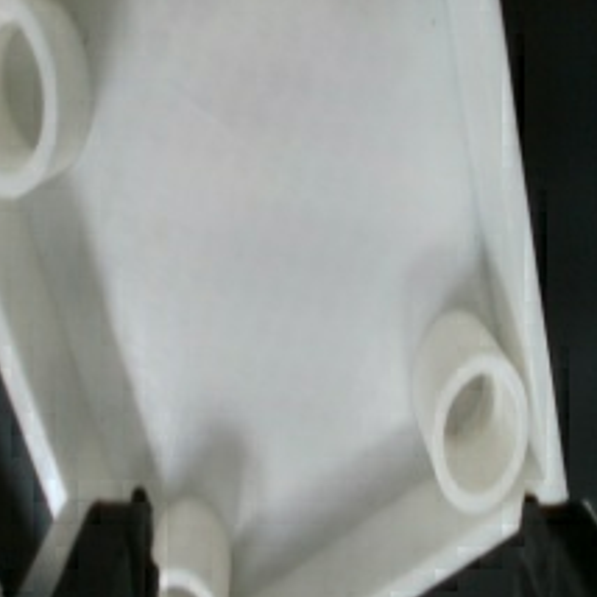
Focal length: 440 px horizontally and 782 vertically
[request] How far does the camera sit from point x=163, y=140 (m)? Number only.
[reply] 0.156
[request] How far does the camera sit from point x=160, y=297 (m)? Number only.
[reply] 0.165
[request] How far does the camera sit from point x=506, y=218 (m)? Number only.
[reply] 0.143
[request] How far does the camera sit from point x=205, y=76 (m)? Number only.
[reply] 0.153
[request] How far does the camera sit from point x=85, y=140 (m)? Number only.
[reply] 0.153
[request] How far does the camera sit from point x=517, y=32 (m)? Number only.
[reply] 0.155
